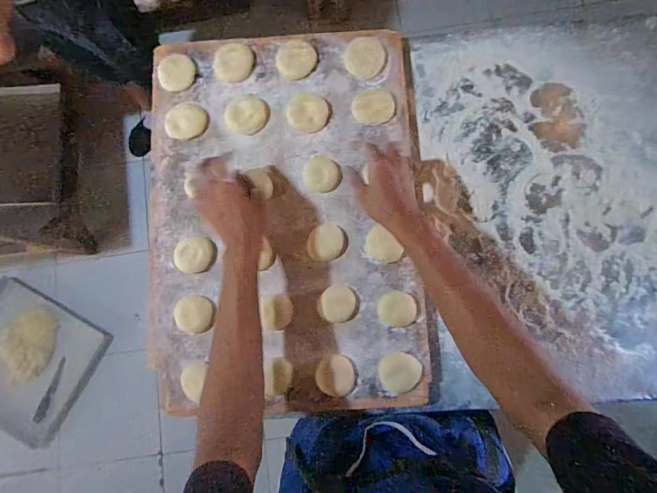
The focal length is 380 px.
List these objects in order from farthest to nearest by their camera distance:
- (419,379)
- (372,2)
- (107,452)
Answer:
(107,452) > (372,2) > (419,379)

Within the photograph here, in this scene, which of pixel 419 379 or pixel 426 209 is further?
pixel 426 209

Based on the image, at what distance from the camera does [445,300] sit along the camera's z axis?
46.8cm

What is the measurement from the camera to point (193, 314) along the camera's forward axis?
1.873 ft

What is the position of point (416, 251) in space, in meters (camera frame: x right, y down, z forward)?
(0.112, 0.006, 0.479)

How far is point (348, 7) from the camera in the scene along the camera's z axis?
1.443 metres

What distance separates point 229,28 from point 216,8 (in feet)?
0.280

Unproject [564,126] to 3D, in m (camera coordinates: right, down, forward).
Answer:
(0.394, -0.201, 0.632)

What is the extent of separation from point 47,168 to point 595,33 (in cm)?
157.3

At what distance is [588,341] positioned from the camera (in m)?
0.583

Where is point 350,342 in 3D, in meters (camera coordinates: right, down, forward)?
(0.033, 0.145, 0.575)

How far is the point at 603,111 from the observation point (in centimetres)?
63.2

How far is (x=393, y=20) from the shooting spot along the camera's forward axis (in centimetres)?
143.7

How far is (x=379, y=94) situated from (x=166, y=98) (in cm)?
35.5

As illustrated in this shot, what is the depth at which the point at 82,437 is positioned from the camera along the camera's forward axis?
63.59 inches

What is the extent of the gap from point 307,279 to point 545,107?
49.4cm

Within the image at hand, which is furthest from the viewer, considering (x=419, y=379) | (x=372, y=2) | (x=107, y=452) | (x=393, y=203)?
(x=107, y=452)

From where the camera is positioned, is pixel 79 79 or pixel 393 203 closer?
pixel 393 203

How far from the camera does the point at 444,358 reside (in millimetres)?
594

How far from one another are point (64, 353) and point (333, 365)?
149.5cm

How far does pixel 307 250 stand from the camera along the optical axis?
581 millimetres

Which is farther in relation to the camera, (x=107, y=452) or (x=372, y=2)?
(x=107, y=452)

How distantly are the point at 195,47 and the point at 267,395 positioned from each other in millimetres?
577
